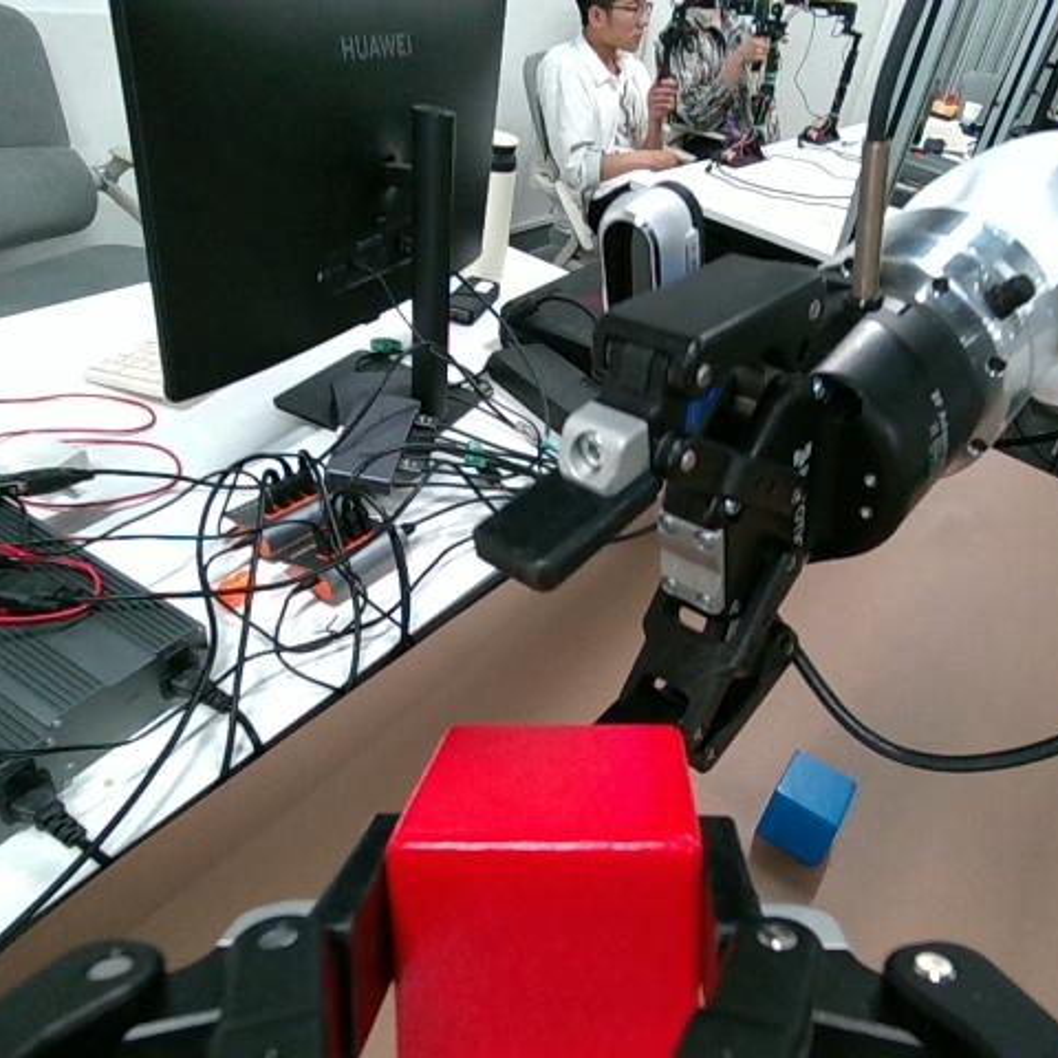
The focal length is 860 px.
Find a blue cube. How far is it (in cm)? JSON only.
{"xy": [810, 803], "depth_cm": 59.9}
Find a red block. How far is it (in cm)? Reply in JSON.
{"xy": [545, 887], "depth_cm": 13.3}
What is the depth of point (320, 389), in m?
0.976
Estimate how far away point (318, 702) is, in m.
0.651
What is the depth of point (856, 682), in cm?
77.6
